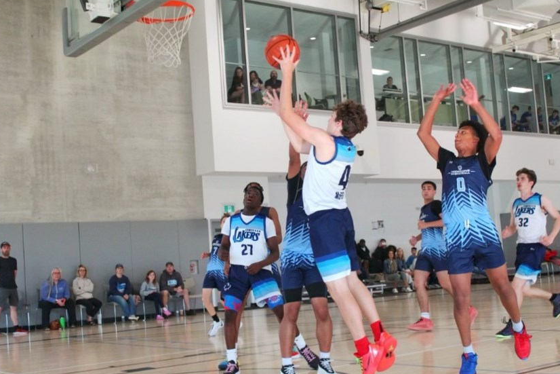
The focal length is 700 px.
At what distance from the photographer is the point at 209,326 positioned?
12.7 metres

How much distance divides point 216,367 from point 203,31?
12170 mm

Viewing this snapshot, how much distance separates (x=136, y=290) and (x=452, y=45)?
41.6 feet

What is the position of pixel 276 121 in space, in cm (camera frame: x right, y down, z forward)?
(-8, -169, 1798)

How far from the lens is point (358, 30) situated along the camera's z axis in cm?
1984

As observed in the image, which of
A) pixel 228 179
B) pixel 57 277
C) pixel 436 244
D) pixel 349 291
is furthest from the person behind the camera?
pixel 228 179

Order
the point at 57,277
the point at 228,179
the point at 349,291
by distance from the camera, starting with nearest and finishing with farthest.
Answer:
the point at 349,291 → the point at 57,277 → the point at 228,179

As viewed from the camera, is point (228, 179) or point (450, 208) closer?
point (450, 208)

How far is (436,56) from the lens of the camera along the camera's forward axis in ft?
72.5

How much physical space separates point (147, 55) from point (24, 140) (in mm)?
3694

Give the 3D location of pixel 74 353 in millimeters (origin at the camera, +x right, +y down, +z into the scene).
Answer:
(-2689, 2179, 9225)

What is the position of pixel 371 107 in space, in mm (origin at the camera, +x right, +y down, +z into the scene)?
(2595, -2240, 19729)

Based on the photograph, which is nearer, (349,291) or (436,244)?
(349,291)

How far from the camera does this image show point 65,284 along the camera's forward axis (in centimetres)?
1525

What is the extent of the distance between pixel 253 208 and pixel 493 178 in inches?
732

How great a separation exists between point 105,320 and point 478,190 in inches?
500

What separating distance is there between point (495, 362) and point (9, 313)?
12.3 m

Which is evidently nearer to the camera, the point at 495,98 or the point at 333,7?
the point at 333,7

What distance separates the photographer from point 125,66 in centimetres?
1722

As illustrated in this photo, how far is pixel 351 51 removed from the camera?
19.8 metres

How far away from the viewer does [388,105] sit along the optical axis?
20562mm

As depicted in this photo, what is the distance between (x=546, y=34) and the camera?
21378 millimetres

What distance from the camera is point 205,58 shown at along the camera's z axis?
17.2 meters
